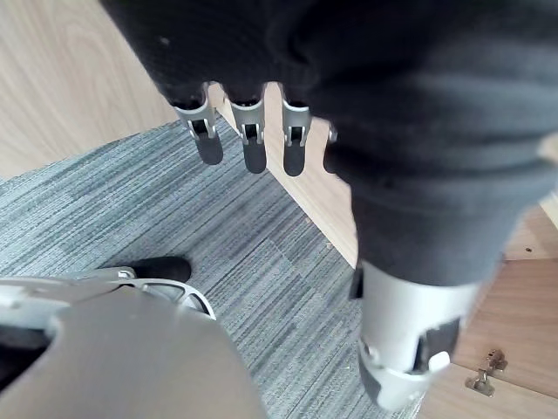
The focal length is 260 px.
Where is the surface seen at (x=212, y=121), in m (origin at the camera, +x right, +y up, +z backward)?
(-0.039, 0.049, -0.136)

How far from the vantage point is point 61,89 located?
1.125 feet

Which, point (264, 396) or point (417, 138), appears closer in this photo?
point (417, 138)

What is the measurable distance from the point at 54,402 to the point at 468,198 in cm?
10.7

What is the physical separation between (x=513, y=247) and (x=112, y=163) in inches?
37.73

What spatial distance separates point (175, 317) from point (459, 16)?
0.496 ft

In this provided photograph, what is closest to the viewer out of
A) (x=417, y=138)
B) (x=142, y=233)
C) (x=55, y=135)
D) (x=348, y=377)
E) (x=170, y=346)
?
(x=417, y=138)

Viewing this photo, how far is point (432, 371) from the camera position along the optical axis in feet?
0.199

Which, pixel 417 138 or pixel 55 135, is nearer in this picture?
pixel 417 138

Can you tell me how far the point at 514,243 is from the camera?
660 mm

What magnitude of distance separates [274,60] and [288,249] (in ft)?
1.916

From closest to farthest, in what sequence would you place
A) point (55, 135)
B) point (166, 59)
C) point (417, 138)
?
point (417, 138) → point (166, 59) → point (55, 135)

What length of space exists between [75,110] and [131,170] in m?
0.180

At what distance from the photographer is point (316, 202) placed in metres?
0.621

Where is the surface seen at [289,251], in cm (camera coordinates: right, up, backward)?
(0.7, -8.2, -63.2)

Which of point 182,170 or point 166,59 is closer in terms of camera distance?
point 166,59

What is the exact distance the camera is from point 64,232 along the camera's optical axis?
501 millimetres

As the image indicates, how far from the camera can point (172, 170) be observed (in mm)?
583

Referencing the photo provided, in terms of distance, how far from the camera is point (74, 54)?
0.309 metres

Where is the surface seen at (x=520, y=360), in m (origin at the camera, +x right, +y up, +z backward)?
(0.460, -0.282, -0.521)

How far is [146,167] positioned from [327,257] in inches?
18.11

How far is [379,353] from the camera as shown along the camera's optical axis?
6.4 centimetres

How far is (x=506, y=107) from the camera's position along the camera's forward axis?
37mm
